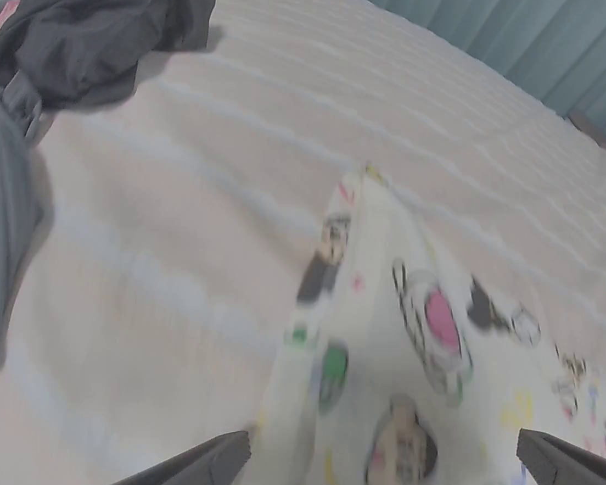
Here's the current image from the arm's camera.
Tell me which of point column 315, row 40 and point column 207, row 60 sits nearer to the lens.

point column 207, row 60

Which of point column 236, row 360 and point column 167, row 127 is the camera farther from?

point column 167, row 127

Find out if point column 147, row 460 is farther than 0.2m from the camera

no

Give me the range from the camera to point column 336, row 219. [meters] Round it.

about 0.18m

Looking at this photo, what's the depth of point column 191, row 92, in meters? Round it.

about 0.25m

